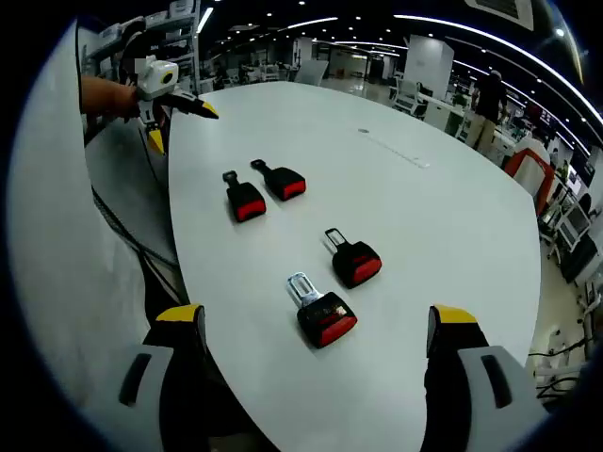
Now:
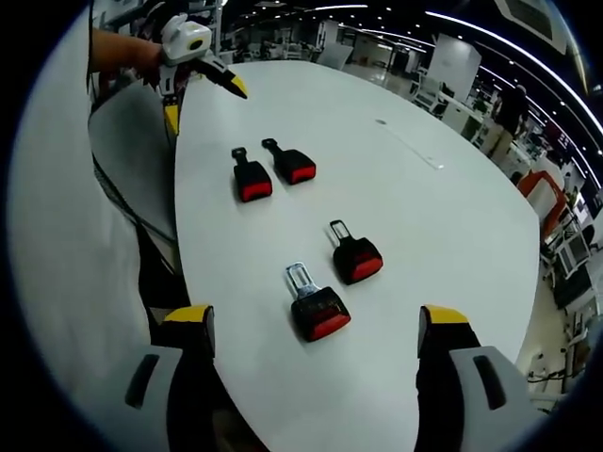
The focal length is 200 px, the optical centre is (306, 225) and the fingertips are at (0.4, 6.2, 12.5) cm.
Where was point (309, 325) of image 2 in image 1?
[317, 331]
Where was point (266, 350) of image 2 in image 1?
[276, 359]
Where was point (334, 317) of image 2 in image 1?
[340, 321]
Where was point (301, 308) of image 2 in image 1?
[307, 315]
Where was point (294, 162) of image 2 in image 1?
[284, 179]
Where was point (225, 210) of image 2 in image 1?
[223, 231]
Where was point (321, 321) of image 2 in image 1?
[328, 326]
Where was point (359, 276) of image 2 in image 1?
[360, 278]
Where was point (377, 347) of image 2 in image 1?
[386, 345]
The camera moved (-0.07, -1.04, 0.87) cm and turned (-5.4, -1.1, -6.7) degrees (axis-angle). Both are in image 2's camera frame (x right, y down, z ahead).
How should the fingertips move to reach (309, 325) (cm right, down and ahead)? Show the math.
In image 1: (317, 331)
Lens distortion: small
With the camera's turn undone = (317, 331) rotated by (5.4, 1.1, 6.7) degrees = (309, 309)
Shift in y = 309 - 325 = -16 px
Pixels from centre = 309 - 225 = 84 px
Depth = (focal length * move down - pixels from centre * move ahead) / shift = (200 * (-1.04) - 84 * 0.87) / (-16) = (-208 - 73.08) / (-16) = -281.08 / (-16) = 17.6 cm
Right of the camera: about 0.3 cm
Down from the camera: about 9.7 cm
Offset = (right, down, depth) - fingertips = (0.3, 9.7, 17.6) - (0.4, 6.2, 12.5) = (-0.1, 3.5, 5.1) cm
Between the fingers? no
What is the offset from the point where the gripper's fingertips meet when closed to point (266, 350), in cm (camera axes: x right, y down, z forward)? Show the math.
In image 1: (276, 359)
Lens distortion: too large to triangulate
Depth: about 17.4 cm
Right of the camera: about -4.2 cm
Down from the camera: about 12.9 cm
Offset = (right, down, depth) - fingertips = (-4.2, 12.9, 17.4) - (0.4, 6.2, 12.5) = (-4.6, 6.7, 4.9) cm
Between the fingers? no
